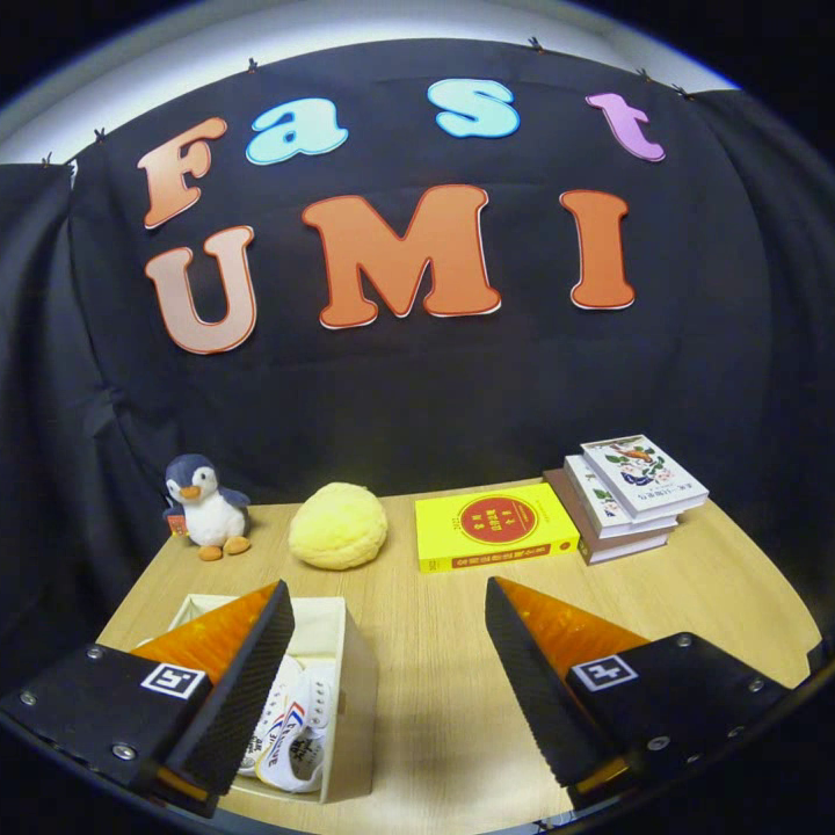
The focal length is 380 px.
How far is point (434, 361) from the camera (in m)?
0.761
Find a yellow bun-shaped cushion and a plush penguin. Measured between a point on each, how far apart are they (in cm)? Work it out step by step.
Yellow bun-shaped cushion: at (339, 525), depth ≈ 56.3 cm
Plush penguin: at (204, 502), depth ≈ 63.0 cm
Difference in the image plane ≈ 25.9 cm
Depth difference = 63.0 - 56.3 = 6.7 cm
Total distance = √(difference in the image plane² + depth difference²) = √(25.9² + 6.7²) = 26.8 cm
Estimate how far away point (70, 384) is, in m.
0.771
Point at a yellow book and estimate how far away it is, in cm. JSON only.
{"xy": [493, 525], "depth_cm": 58.9}
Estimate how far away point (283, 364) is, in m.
0.801
